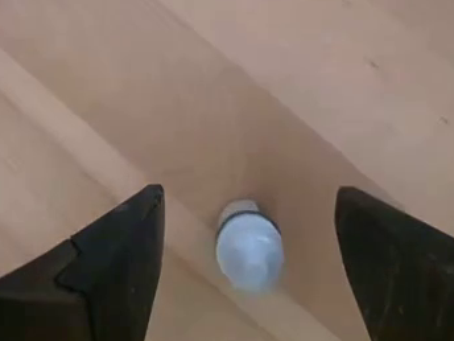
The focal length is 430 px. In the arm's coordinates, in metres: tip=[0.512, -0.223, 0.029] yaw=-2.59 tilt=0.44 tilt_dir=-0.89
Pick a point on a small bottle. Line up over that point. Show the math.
Small bottle: pixel (248, 245)
Spot straight below the gripper: (257, 214)
Offset right in the image ≈ -0.002 m
Offset up in the image ≈ -0.006 m
Image right, in the arm's axes = (cos(yaw), sin(yaw)) = (cos(-2.59), sin(-2.59)) = (-0.852, -0.524)
Image up, in the arm's axes = (-sin(yaw), cos(yaw)) = (0.524, -0.852)
Move = offset right · image right + offset up · image up = -0.002 · (-0.852, -0.524) + (-0.006) · (0.524, -0.852) = (-0.001, 0.006) m
Goal = tip + move = (0.512, -0.223) + (-0.001, 0.006) = (0.511, -0.217) m
Distance to move = √((-0.001)² + 0.006²) = 0.006 m
Lined up already (within 0.02 m)? 0.006 < 0.02, so yes
